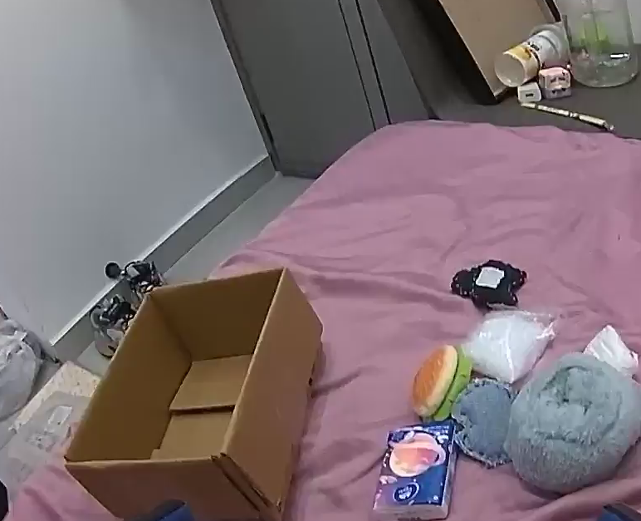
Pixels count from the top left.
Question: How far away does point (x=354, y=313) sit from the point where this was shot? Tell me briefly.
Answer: 60.4 cm, roughly.

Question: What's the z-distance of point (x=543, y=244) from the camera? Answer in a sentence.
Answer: It's 59.0 cm away.

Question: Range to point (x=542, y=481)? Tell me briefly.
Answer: Estimated at 35.7 cm.

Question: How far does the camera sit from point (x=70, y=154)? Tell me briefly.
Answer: Somewhere near 152.4 cm.

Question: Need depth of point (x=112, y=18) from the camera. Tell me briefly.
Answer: About 151.9 cm.

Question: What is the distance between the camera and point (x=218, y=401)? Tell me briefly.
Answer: Roughly 56.5 cm.

